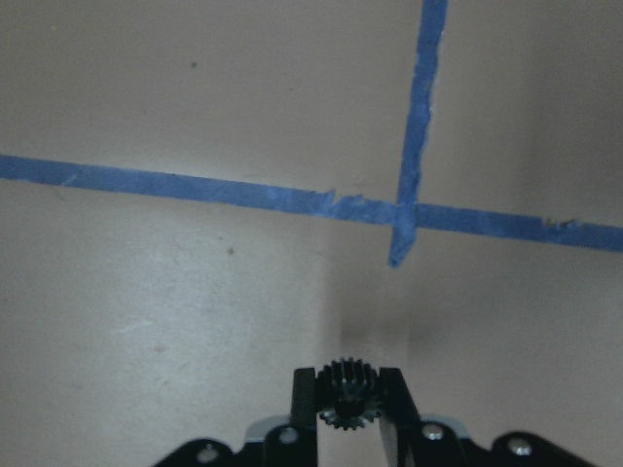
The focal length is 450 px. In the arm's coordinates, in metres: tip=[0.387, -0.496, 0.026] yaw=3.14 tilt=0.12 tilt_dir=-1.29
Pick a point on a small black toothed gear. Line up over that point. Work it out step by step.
Small black toothed gear: at (348, 401)
Spot straight below the gripper: (346, 396)
Error right in the image ~ 0.000 m
Error up in the image ~ 0.002 m
Image right, in the arm's axes = (cos(yaw), sin(yaw)) = (cos(3.14), sin(3.14)) = (-1.000, 0.002)
Image up, in the arm's axes = (-sin(yaw), cos(yaw)) = (-0.002, -1.000)
Move = error right * image right + error up * image up = 0.000 * (-1.000, 0.002) + 0.002 * (-0.002, -1.000) = (0.000, -0.002) m
Goal = tip + move = (0.387, -0.496) + (0.000, -0.002) = (0.387, -0.498) m
Distance to move = sqrt(0.000**2 + (-0.002)**2) = 0.002 m
Lined up before the move (within 0.02 m)? 0.002 < 0.02, so yes
